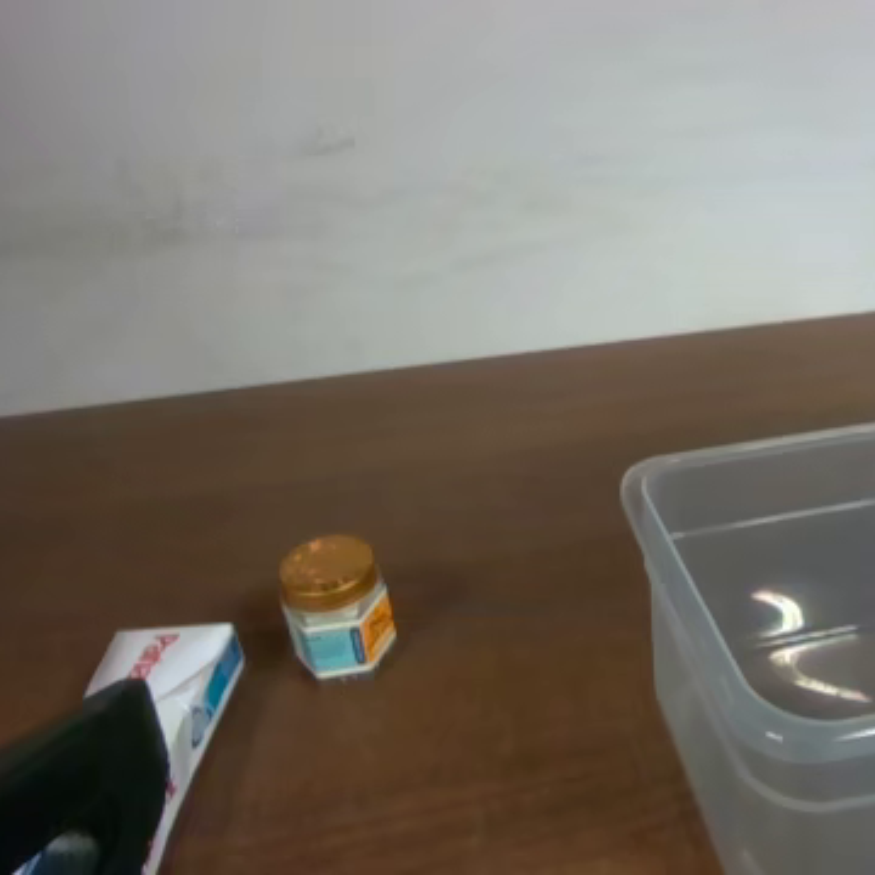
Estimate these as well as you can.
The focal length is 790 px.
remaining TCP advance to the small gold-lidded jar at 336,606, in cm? Roughly 18.5 cm ahead of the tips.
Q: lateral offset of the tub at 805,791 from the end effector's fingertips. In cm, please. Should be 6.6 cm to the right.
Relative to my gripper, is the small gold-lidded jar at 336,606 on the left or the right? Left!
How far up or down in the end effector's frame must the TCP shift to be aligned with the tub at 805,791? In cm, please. The up/down offset of the tub at 805,791 from the tool axis, in the gripper frame, is 9.9 cm down.
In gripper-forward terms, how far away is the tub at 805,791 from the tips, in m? Something like 0.072 m.
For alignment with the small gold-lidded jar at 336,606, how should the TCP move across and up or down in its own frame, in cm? Go 8.7 cm to the left and 12.8 cm down.
